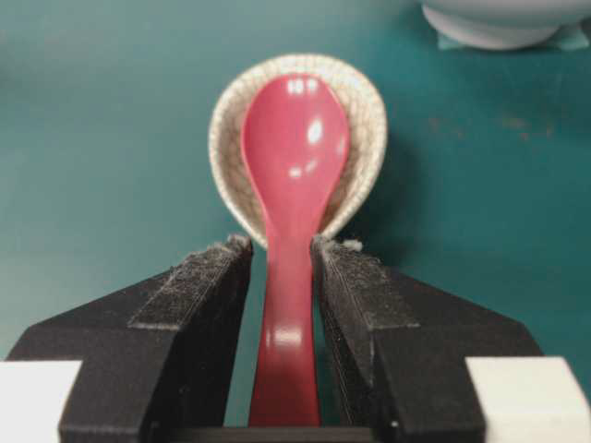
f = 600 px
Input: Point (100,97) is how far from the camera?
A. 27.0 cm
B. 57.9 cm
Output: A
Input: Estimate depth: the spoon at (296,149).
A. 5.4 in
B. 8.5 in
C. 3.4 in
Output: B
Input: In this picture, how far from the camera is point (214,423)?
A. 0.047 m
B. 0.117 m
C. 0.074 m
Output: B
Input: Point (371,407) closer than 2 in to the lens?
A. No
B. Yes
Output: A
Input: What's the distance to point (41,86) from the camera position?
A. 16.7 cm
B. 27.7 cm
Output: B
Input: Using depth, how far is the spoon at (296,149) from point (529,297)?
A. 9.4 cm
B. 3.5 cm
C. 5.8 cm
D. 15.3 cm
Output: A
